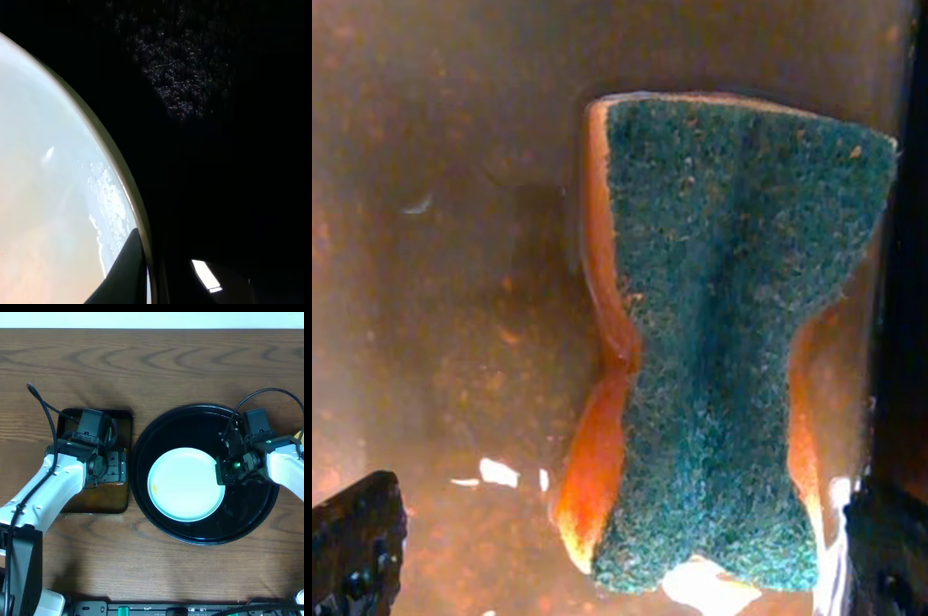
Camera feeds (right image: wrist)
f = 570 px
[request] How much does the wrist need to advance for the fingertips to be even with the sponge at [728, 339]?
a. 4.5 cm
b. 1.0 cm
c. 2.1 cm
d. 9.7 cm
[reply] b
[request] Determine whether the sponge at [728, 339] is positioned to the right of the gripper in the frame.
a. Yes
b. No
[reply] a
